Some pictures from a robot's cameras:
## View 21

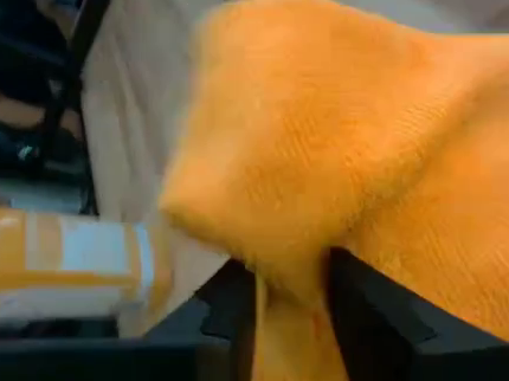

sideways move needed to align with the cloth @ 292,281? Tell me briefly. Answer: 0.004 m to the left or so.
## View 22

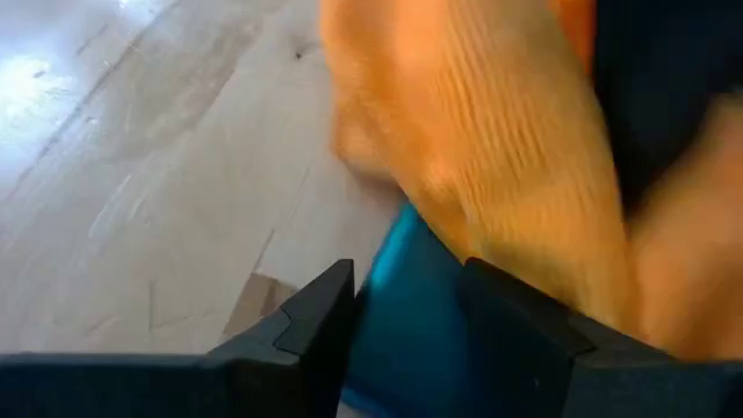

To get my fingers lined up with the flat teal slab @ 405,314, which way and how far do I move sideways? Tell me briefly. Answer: Close to 0.002 m to the left.
